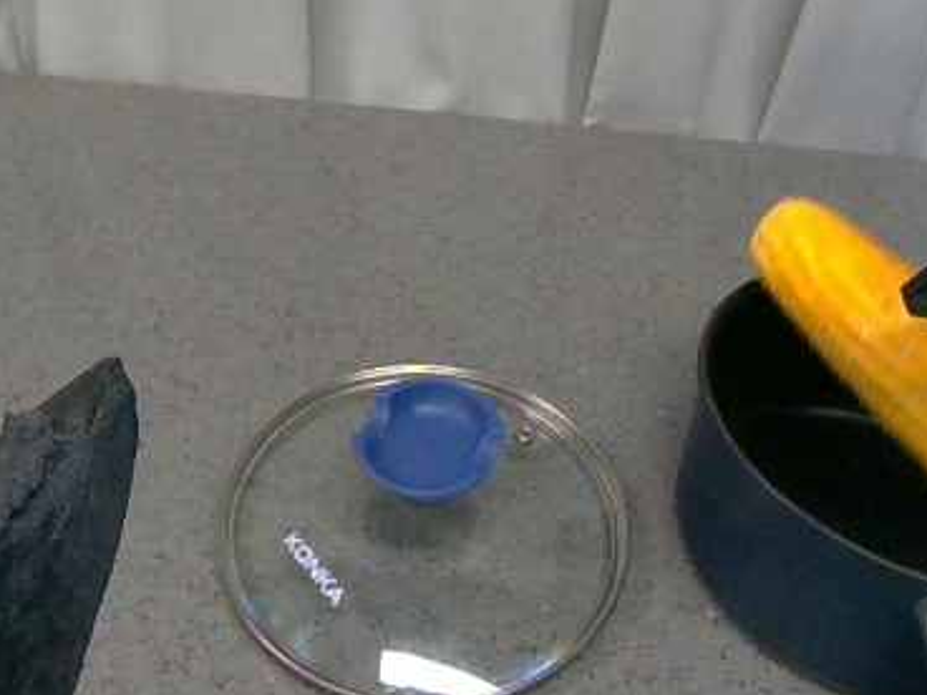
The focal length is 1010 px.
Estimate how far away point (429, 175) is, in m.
0.659
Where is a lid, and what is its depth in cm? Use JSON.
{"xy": [424, 530], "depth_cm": 42.1}
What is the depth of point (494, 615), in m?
0.390
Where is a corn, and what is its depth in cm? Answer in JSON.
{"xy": [918, 371], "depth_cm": 34.6}
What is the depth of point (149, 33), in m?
0.717
